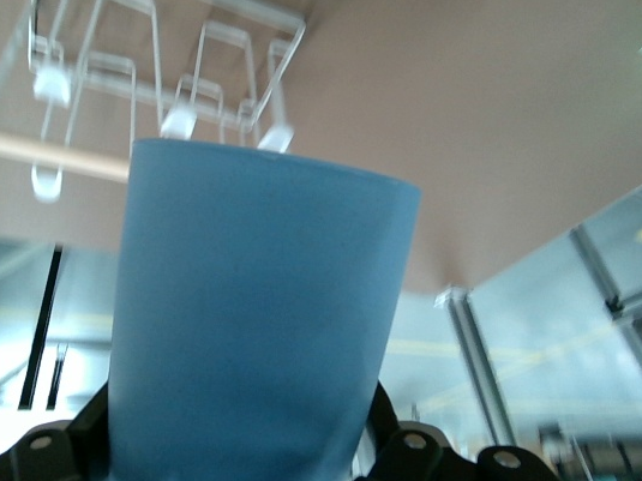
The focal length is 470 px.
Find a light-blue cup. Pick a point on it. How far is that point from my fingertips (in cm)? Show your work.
Where the fingertips would meet: at (245, 384), depth: about 16.4 cm
Light-blue cup: at (258, 312), depth: about 9.3 cm
Forward = object depth - fingertip depth = 9.3 - 16.4 = -7.1 cm
Right of the fingertips: about 0.7 cm
Down from the fingertips: about -4.2 cm
Total distance = sqrt(forward^2 + right^2 + down^2) = sqrt((-7.1)^2 + 0.7^2 + (-4.2)^2) = 8.3 cm
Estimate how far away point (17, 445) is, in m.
0.108
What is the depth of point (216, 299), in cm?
9.2
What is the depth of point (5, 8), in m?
0.393
